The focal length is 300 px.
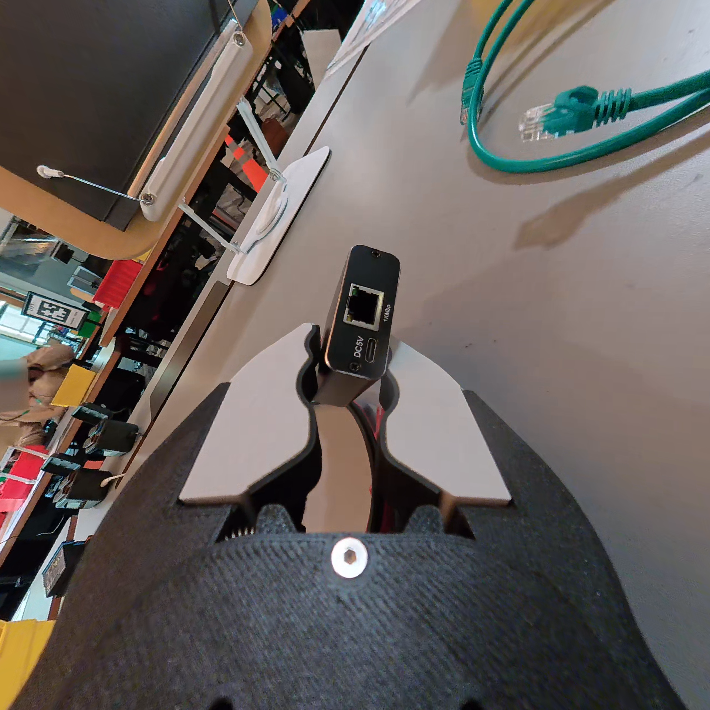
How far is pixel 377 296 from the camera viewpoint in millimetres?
110

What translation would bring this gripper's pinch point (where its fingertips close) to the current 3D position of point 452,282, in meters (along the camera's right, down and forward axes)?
(0.060, -0.034, 0.033)

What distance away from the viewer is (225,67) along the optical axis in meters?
0.30

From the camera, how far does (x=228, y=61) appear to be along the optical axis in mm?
302

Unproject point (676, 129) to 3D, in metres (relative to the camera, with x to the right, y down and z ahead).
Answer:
(0.136, -0.096, 0.127)

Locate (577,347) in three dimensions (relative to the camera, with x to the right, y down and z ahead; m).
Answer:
(0.090, -0.003, 0.120)

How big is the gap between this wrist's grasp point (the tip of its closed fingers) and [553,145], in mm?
157

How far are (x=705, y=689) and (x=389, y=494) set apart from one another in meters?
0.09

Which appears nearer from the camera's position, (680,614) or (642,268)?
(680,614)

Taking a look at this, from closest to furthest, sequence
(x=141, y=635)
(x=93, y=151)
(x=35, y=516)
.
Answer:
(x=141, y=635) → (x=93, y=151) → (x=35, y=516)

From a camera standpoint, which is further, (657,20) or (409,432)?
(657,20)

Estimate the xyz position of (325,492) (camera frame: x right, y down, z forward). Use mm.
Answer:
(-18, 83, 179)

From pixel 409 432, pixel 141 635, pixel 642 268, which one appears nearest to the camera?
pixel 141 635

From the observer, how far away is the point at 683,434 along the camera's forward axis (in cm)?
9.2

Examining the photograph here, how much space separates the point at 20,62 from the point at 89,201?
0.13 metres

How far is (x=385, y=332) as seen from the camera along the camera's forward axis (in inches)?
4.21

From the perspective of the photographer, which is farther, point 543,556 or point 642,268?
point 642,268

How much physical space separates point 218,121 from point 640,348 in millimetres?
416

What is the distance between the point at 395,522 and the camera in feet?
0.46

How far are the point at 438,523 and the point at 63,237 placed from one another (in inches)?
16.54

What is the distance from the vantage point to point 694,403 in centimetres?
9.3

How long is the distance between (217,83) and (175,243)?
156.5 centimetres

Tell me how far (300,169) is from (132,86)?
0.715 feet

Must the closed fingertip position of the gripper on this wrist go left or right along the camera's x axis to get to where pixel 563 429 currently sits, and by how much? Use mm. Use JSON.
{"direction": "right", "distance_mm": 80}

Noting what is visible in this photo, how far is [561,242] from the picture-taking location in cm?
14.2

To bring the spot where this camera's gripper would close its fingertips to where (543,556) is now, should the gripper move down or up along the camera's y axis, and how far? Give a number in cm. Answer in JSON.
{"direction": "down", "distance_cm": 4.6}

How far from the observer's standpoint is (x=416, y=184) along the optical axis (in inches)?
9.53
